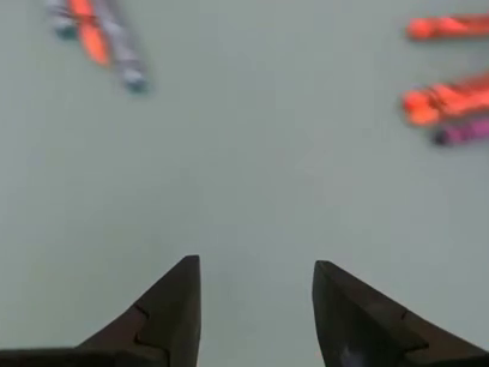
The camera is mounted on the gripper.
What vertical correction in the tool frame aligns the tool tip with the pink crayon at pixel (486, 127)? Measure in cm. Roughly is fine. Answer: 3 centimeters up.
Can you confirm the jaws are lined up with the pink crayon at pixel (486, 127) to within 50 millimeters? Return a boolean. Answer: False
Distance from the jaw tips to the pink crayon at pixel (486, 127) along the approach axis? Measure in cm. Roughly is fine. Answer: About 10 centimeters.
